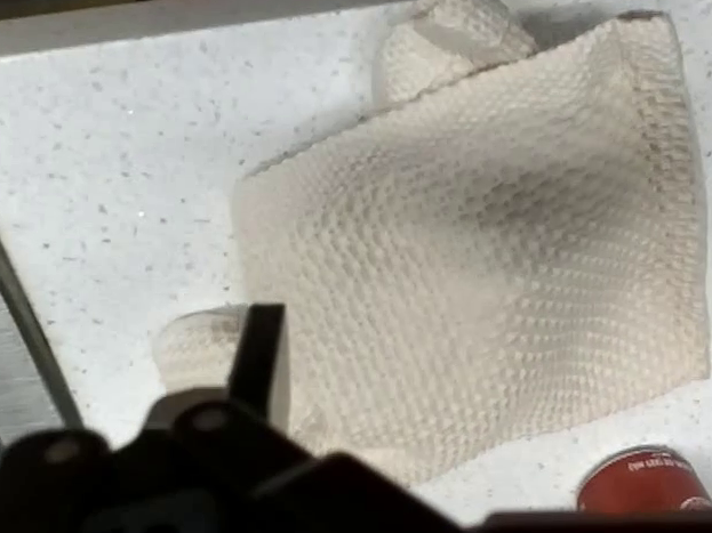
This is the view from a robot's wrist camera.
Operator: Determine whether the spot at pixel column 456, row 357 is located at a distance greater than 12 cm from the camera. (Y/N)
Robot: Y
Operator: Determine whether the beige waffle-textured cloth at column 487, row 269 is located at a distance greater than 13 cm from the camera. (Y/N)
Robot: Y
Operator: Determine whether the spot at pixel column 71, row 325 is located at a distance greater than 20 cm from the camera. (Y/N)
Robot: Y
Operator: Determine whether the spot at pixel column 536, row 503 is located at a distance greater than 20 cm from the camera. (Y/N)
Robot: Y
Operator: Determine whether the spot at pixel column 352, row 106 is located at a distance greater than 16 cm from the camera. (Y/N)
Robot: Y
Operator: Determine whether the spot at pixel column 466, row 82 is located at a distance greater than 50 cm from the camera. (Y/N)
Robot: N
